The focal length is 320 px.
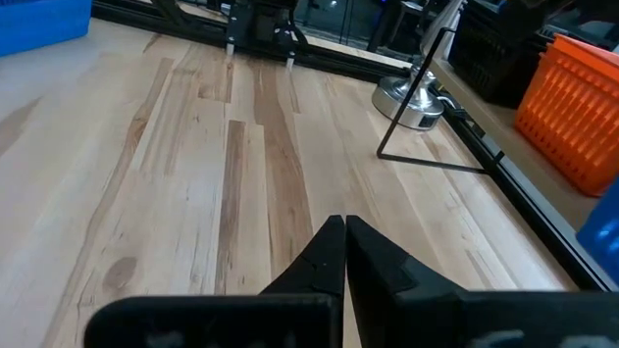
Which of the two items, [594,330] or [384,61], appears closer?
[594,330]

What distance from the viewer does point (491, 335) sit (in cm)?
3.6

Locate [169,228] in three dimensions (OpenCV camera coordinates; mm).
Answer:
(-116, 46, 268)

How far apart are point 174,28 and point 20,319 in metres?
0.476

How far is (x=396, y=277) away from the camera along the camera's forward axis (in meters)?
0.064

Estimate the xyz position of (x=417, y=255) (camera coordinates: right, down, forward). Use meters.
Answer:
(0.111, 0.084, 0.326)

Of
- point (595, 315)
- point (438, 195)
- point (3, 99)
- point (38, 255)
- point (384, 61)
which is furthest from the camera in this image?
point (384, 61)

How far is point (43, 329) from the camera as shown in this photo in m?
0.193

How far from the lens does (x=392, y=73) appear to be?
677mm

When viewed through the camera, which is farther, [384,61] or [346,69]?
[384,61]

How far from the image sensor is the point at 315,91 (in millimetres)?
540

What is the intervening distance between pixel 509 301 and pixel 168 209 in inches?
11.32

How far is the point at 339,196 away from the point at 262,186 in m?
0.087

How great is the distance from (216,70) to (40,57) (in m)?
0.209

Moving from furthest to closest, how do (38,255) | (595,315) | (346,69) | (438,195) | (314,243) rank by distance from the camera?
(346,69)
(438,195)
(38,255)
(314,243)
(595,315)

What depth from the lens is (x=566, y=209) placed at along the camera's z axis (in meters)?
0.200

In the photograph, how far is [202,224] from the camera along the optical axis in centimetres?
28.0

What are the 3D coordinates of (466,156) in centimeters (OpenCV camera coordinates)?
(26.2, -2.9, 52.6)

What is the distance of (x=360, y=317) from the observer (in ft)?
0.275

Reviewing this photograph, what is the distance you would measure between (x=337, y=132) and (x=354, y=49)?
373 mm

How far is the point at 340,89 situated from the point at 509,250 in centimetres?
36.5

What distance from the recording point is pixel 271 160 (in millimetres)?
373

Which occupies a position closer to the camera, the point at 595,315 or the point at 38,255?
the point at 595,315
